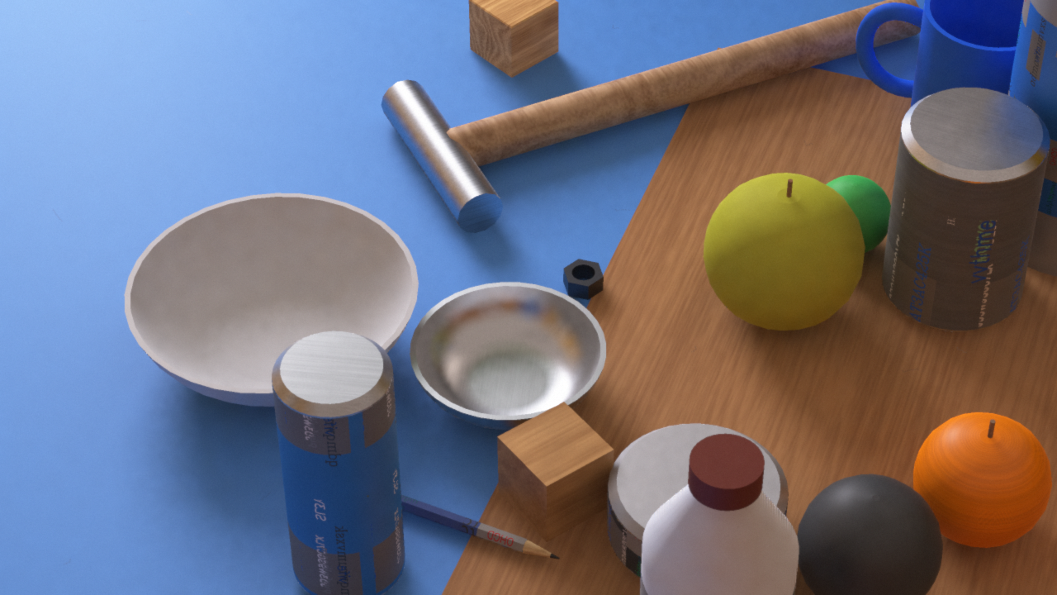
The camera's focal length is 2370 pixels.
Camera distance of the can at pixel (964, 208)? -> roughly 117 centimetres
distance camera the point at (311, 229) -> roughly 126 centimetres
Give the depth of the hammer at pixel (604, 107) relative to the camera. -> roughly 134 centimetres
